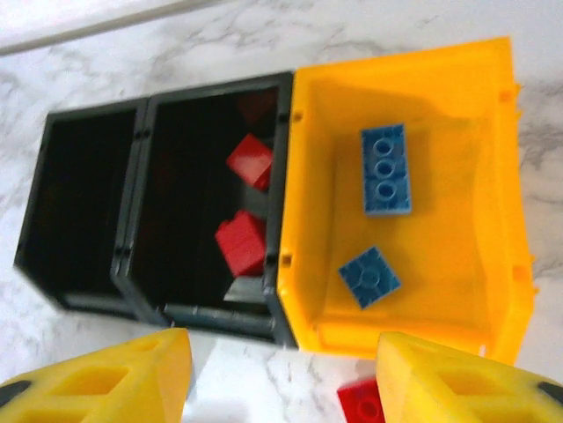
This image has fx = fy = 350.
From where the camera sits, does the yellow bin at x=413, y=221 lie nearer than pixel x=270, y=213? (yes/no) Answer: no
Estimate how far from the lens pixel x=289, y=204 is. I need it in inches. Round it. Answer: 8
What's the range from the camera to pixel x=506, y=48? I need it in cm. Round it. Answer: 18
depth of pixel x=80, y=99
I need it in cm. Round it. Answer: 43
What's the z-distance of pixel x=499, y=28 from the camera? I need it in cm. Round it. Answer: 26
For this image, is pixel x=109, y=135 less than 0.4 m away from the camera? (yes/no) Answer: yes
